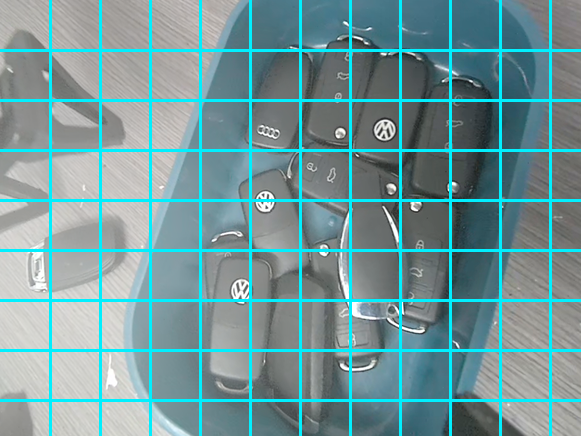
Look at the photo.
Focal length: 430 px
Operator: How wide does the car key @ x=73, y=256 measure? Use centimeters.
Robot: 4.0 cm
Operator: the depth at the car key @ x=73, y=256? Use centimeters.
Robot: 31.5 cm
